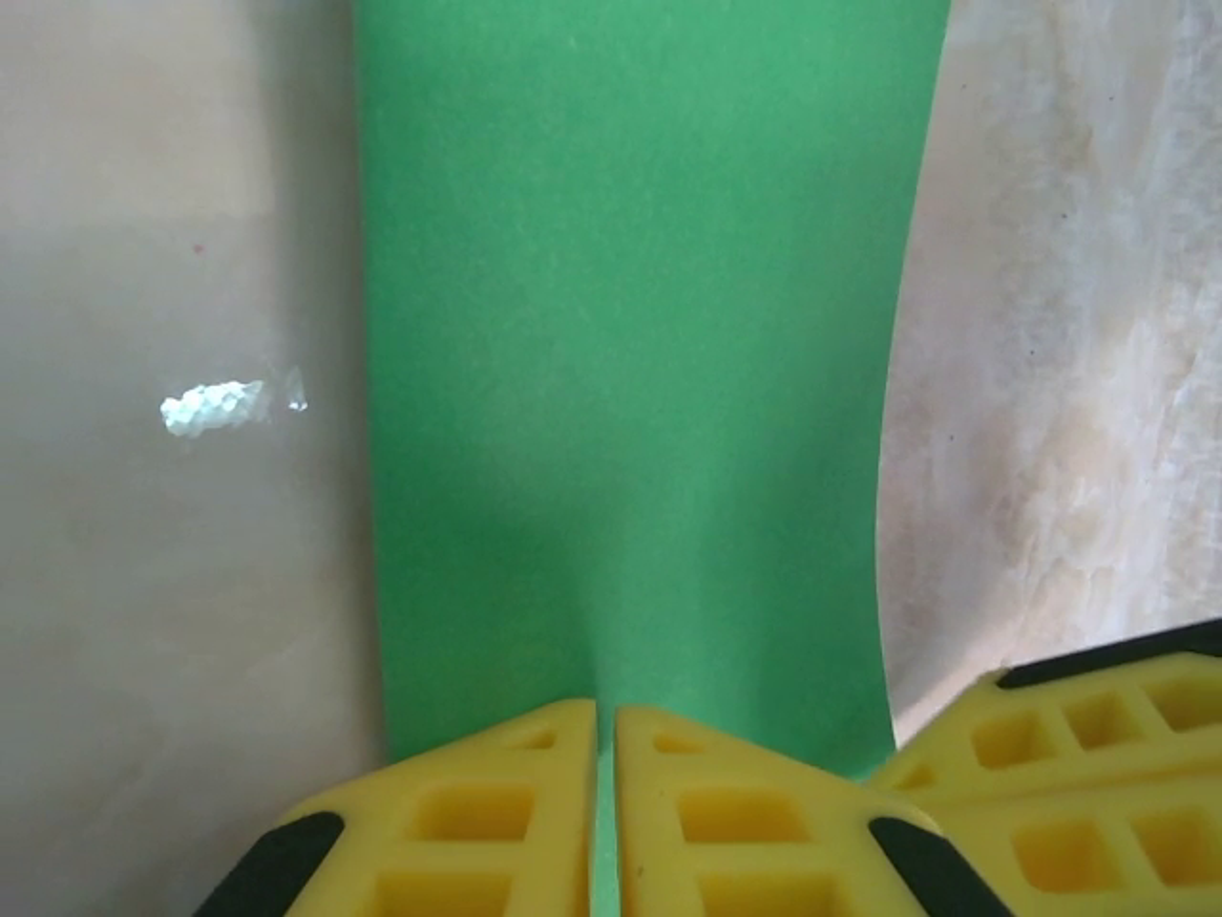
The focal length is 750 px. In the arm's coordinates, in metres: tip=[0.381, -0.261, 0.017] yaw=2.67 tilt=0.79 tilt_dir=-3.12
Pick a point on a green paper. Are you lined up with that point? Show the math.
Green paper: at (638, 205)
Where the gripper would land if lowered vertically: (587, 730)
Gap right in the picture ≈ 0.006 m
Gap up in the picture ≈ 0.066 m
Picture right, in the arm's axes = (cos(yaw), sin(yaw)) = (cos(2.67), sin(2.67)) = (-0.891, 0.454)
Picture up, in the arm's axes = (-sin(yaw), cos(yaw)) = (-0.454, -0.891)
Move = gap right × picture right + gap up × picture up = 0.006 × (-0.891, 0.454) + 0.066 × (-0.454, -0.891) = (-0.035, -0.056) m
New position = tip + move = (0.381, -0.261) + (-0.035, -0.056) = (0.346, -0.317) m
Length of the move = √((-0.035)² + (-0.056)²) = 0.066 m
Lined up (within 0.02 m)? 0.066 ≥ 0.02, so no
